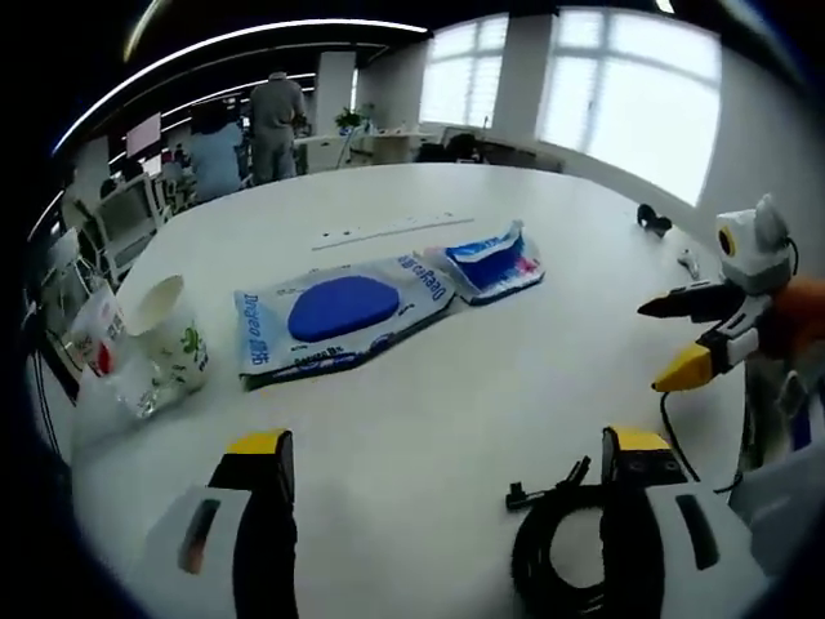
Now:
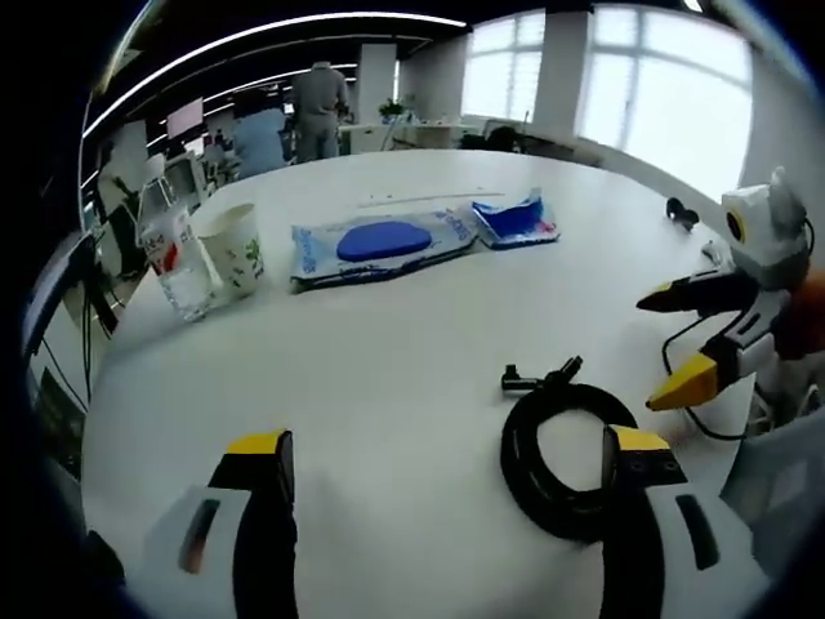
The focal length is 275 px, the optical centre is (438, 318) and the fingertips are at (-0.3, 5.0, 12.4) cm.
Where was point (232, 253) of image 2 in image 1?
[167, 351]
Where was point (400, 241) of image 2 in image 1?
[364, 309]
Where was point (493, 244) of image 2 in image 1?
[472, 299]
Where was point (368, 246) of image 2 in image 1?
[326, 320]
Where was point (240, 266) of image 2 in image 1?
[180, 362]
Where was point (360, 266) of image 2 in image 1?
[319, 351]
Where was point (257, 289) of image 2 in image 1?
[205, 382]
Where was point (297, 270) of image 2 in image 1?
[244, 361]
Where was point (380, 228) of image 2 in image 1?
[339, 289]
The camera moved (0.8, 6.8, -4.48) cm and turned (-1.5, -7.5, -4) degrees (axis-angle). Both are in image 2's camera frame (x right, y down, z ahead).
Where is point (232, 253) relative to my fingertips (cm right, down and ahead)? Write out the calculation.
Same point in image 1: (167, 351)
Lens distortion: too large to triangulate
Estimated depth ≈ 19.9 cm
Right of the camera ≈ -19.4 cm
Down from the camera ≈ -6.2 cm
Offset = (right, down, depth) - fingertips = (-19.4, -6.2, 19.9) - (-0.3, 5.0, 12.4) = (-19.1, -11.2, 7.5) cm
Would the fingertips close on that exact spot? no
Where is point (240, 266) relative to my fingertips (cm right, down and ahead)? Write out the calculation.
Same point in image 1: (180, 362)
Lens distortion: too large to triangulate
Estimated depth ≈ 21.3 cm
Right of the camera ≈ -19.4 cm
Down from the camera ≈ -5.1 cm
Offset = (right, down, depth) - fingertips = (-19.4, -5.1, 21.3) - (-0.3, 5.0, 12.4) = (-19.1, -10.1, 8.9) cm
Would the fingertips close on that exact spot? no
